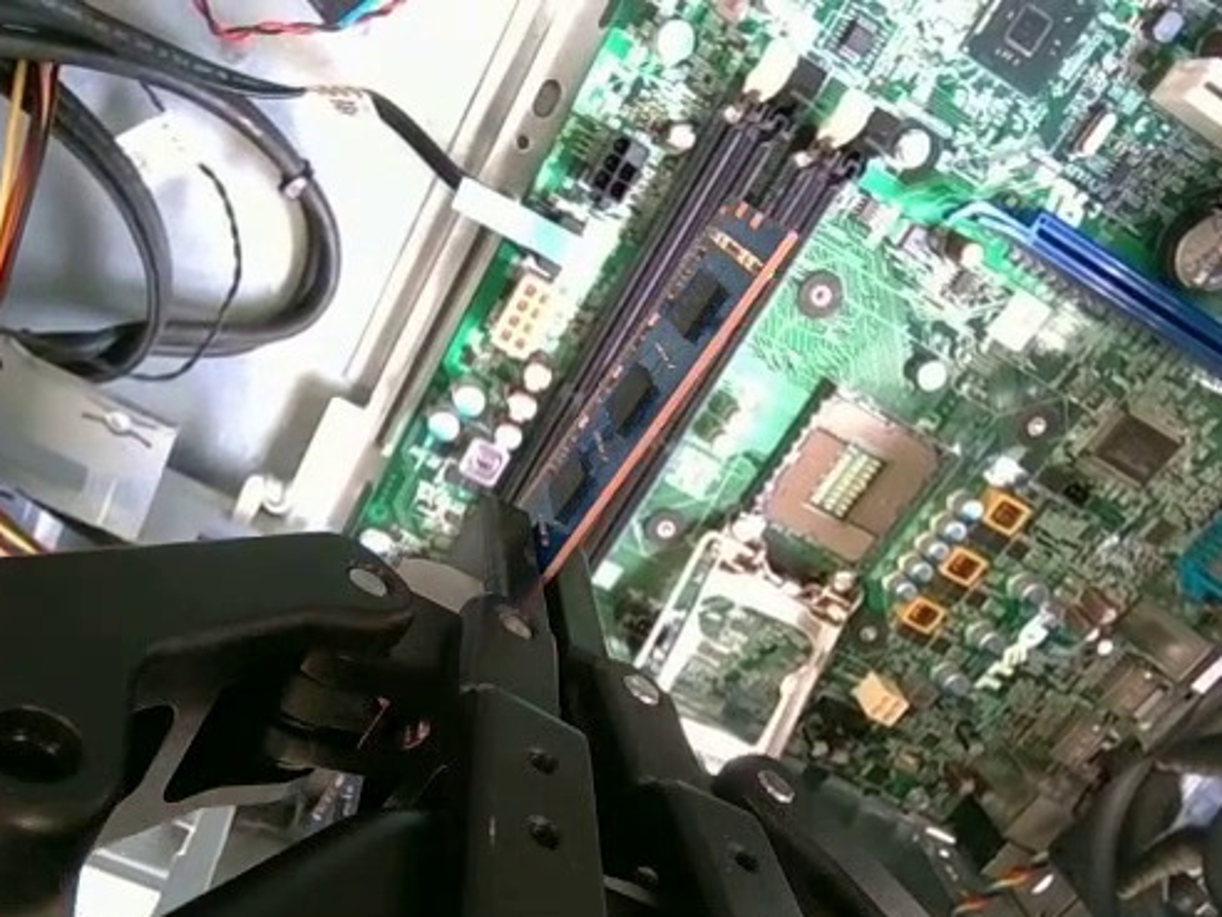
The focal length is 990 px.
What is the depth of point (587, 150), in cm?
24.1
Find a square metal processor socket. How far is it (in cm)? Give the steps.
Pixel: (843, 473)
Edge pixels: (814, 539), (889, 422)
Span in the image = √((889 - 814)² + (539 - 422)²) = 139 px
Physical span ≈ 3.8 cm
Distance = focal length · physical span / span in the image = 990 · 3.8 / 139 = 27.1 cm
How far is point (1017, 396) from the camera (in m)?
0.269
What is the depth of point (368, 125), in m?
0.251
